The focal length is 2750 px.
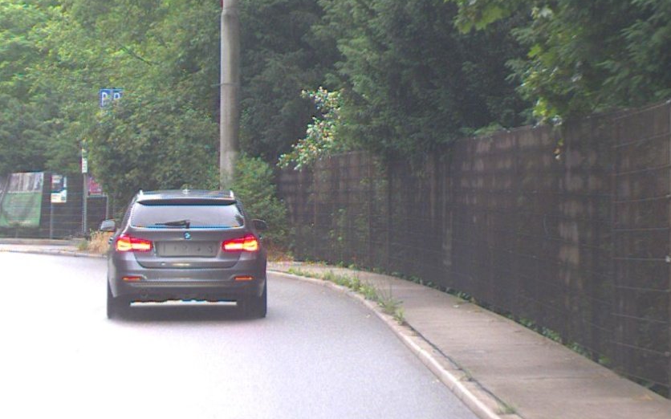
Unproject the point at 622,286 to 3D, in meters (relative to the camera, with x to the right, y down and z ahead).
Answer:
(2.19, 0.59, 21.04)

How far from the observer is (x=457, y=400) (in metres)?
19.3

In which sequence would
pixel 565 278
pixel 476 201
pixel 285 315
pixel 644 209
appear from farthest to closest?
pixel 476 201, pixel 285 315, pixel 565 278, pixel 644 209

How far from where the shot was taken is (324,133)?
175 ft

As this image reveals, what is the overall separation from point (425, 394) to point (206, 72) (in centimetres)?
3923

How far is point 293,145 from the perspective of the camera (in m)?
56.3

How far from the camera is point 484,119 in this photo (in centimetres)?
3321

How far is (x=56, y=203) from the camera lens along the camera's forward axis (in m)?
78.8

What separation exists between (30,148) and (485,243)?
47.8 meters

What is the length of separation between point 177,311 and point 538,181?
4578mm

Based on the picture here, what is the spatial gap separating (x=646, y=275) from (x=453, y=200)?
17.2 metres

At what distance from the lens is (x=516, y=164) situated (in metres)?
29.7

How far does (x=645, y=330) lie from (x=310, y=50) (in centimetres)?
3649

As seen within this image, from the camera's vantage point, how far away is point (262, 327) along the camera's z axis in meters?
28.2

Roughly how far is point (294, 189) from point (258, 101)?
1.93m

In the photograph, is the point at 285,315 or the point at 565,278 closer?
the point at 565,278

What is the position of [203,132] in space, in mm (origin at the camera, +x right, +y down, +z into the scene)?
(-2599, -1496, 54043)

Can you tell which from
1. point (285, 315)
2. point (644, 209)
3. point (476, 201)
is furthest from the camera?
point (476, 201)

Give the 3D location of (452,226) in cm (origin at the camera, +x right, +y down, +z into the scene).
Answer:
(157, 23, 3693)

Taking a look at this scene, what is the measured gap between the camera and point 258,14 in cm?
5326

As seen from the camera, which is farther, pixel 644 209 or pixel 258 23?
pixel 258 23

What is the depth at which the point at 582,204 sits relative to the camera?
2366cm
